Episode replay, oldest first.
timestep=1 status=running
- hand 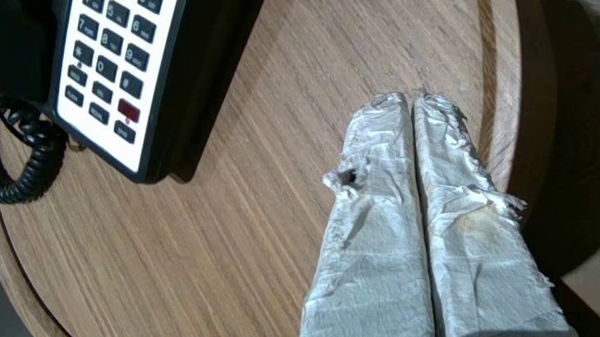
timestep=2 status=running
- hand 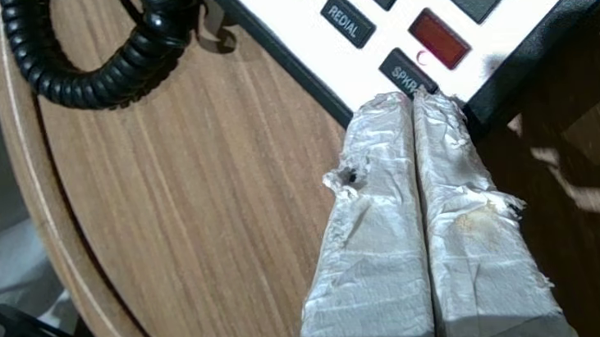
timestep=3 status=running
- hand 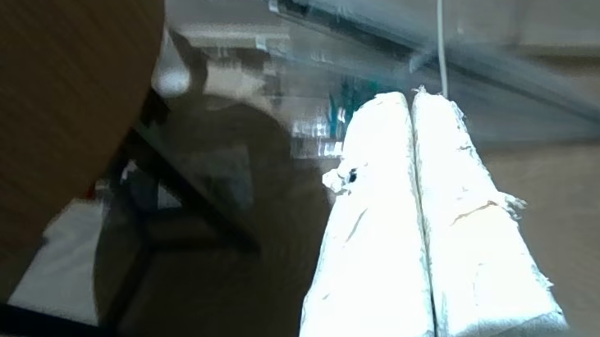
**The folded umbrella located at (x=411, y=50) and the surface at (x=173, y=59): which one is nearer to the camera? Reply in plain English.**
Closer: the folded umbrella located at (x=411, y=50)

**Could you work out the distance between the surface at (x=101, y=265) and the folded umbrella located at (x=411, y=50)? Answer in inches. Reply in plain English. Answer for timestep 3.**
approx 22.4 inches

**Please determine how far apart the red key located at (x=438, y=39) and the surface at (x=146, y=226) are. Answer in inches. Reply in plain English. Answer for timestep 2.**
Roughly 6.7 inches.

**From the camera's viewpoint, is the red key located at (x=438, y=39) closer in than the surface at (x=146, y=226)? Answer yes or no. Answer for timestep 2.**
yes

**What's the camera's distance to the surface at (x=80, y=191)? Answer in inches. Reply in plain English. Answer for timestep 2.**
Roughly 10.5 inches from the viewpoint.

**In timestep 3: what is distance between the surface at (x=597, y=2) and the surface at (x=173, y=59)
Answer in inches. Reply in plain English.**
Looks like 26.6 inches.

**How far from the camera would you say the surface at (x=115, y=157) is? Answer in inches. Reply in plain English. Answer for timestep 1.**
Approximately 12.1 inches.

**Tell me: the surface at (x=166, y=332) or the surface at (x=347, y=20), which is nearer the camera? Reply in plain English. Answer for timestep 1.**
Closer: the surface at (x=347, y=20)

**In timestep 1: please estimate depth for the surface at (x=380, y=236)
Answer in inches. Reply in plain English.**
Its depth is about 3.5 inches.

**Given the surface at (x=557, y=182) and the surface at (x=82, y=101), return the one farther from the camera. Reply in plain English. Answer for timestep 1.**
The surface at (x=557, y=182) is farther.

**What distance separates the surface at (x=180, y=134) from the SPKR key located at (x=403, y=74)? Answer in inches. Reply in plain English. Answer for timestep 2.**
~4.7 inches

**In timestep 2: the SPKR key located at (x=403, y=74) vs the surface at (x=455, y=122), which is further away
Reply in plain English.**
The SPKR key located at (x=403, y=74) is more distant.

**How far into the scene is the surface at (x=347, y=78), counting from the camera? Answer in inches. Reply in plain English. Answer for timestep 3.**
The camera is 28.6 inches from the surface at (x=347, y=78).

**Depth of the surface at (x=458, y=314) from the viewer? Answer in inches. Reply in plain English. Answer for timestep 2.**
The camera is 2.9 inches from the surface at (x=458, y=314).

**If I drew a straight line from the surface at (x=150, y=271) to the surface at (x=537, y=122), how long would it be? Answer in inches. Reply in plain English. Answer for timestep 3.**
About 24.3 inches apart.

